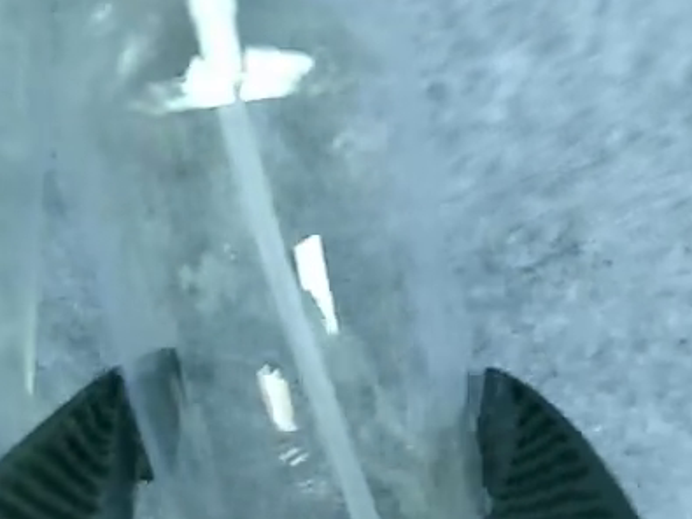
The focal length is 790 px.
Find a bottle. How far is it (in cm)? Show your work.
Position in the image: (251, 174)
Opposite edges: (94, 263), (433, 197)
Size in pixels = sqrt((433 - 94)**2 + (263 - 197)**2) = 345 px
Physical size ~ 5.0 cm
Depth = focal length * physical size / size in pixels = 790 * 5.0 / 345 = 11.4 cm
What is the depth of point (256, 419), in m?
0.12
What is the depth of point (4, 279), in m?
0.12
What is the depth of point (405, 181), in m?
0.11
